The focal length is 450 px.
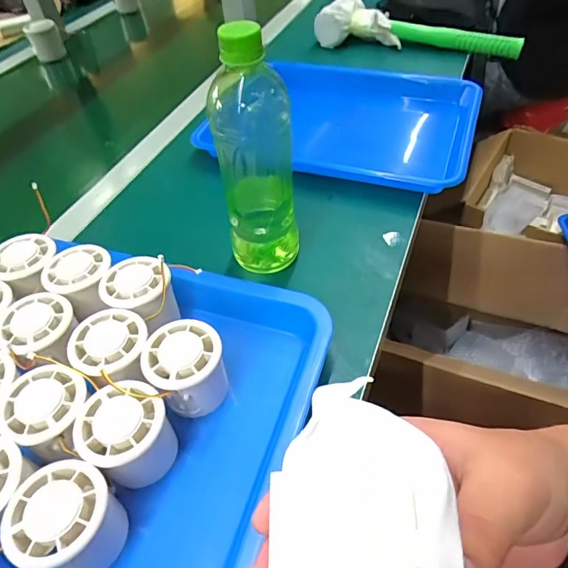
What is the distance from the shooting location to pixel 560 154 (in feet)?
3.97

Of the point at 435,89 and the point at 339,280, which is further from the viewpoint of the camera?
the point at 435,89

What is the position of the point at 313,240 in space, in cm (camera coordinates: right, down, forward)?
(3.1, -4.5, 46.8)

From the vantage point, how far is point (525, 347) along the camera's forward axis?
1.03m

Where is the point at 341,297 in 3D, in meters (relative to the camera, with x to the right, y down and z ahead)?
(0.054, 0.013, 0.426)

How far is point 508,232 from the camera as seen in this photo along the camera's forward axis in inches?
35.65

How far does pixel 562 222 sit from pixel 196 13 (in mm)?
1880

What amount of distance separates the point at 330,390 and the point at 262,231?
0.21 metres

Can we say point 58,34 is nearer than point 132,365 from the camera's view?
No

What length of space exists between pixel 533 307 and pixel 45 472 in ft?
3.06

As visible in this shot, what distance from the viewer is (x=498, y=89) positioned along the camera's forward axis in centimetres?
119.8

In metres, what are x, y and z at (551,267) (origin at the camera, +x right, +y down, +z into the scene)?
(0.531, -0.032, 0.892)

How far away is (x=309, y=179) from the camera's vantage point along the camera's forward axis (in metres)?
0.55

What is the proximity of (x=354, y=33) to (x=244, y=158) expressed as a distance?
56.4 cm

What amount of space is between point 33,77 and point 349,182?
3.063 feet

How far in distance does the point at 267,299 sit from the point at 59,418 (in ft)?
0.58

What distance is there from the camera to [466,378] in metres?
0.69

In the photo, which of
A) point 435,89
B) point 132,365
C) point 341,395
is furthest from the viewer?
point 435,89

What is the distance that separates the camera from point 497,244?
2.984 feet

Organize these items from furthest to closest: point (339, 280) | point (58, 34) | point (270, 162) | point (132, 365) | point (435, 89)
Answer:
point (58, 34) > point (435, 89) > point (339, 280) > point (270, 162) > point (132, 365)

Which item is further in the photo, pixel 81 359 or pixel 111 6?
pixel 111 6

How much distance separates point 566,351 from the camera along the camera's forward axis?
98.8 centimetres

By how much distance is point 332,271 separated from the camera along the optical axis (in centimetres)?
44.5
